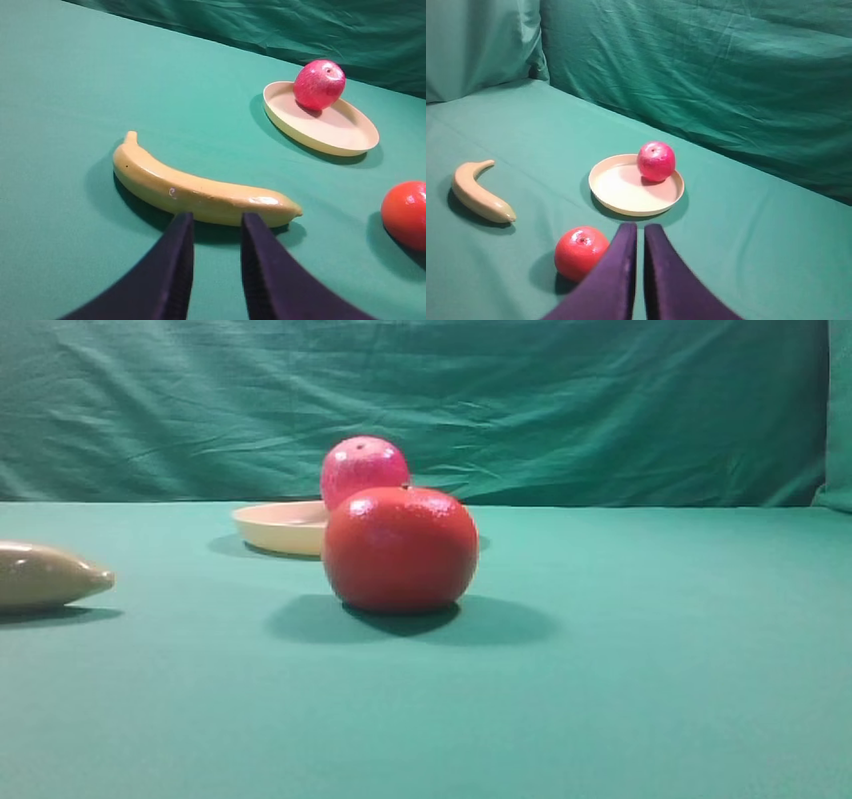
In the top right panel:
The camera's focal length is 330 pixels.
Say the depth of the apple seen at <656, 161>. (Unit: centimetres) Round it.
64 centimetres.
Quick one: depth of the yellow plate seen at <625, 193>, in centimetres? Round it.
65 centimetres.
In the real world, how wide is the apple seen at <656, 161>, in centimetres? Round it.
8 centimetres.
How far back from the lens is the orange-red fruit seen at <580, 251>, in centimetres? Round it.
43 centimetres.
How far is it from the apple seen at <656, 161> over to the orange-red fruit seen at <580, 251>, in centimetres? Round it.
27 centimetres.
